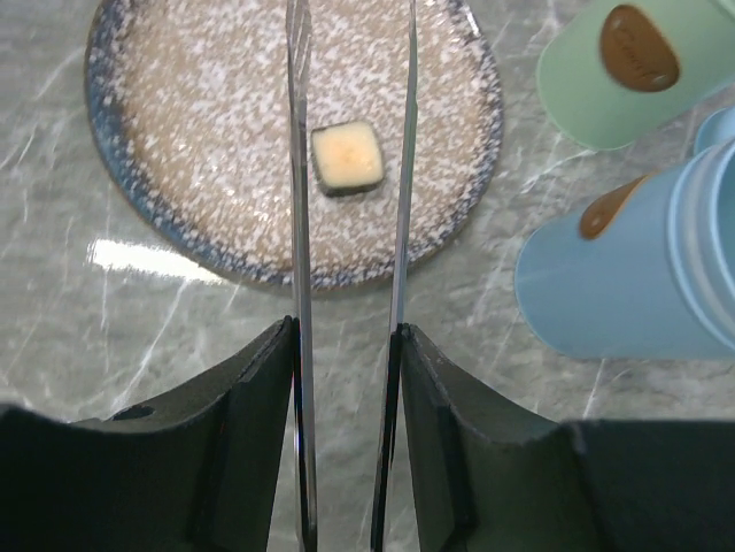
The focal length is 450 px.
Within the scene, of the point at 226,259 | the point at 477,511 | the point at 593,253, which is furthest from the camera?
the point at 226,259

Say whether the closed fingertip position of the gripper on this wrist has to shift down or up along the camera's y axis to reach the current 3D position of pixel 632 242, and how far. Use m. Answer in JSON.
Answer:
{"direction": "up", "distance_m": 0.036}

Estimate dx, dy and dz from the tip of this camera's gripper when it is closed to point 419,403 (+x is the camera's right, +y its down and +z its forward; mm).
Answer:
(17, 9, -53)

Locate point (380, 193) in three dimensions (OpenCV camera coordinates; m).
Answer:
(0.010, -0.058, 0.307)

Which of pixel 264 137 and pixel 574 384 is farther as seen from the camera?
pixel 574 384

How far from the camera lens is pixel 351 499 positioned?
284mm

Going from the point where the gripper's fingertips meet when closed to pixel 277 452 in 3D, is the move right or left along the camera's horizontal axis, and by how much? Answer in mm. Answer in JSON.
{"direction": "left", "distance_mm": 18}

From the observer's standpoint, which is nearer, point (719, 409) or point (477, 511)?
point (477, 511)

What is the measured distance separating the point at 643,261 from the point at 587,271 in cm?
4.1

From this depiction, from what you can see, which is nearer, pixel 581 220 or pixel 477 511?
pixel 477 511

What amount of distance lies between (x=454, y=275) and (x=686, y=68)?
182 millimetres

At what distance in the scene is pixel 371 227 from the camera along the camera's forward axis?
0.301 m

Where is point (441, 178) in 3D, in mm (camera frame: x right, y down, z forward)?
(53, -70, 316)

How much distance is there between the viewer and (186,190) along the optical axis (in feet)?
0.923

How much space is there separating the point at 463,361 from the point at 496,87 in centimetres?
19.6

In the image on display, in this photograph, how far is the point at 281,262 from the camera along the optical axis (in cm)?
28.2

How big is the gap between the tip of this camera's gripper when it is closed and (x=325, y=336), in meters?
0.149

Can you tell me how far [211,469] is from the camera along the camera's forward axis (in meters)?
0.071

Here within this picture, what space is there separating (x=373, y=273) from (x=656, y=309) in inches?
6.02

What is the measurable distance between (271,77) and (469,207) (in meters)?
0.160

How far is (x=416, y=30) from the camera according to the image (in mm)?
331

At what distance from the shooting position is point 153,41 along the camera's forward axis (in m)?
0.291

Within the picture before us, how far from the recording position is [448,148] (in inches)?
12.63

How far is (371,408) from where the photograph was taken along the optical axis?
0.965ft

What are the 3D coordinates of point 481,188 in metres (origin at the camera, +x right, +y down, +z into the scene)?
(0.079, -0.062, 0.306)

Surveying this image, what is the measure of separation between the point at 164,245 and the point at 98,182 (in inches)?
2.28

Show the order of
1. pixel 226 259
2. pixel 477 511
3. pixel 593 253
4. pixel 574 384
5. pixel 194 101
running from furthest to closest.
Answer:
pixel 574 384
pixel 194 101
pixel 226 259
pixel 593 253
pixel 477 511
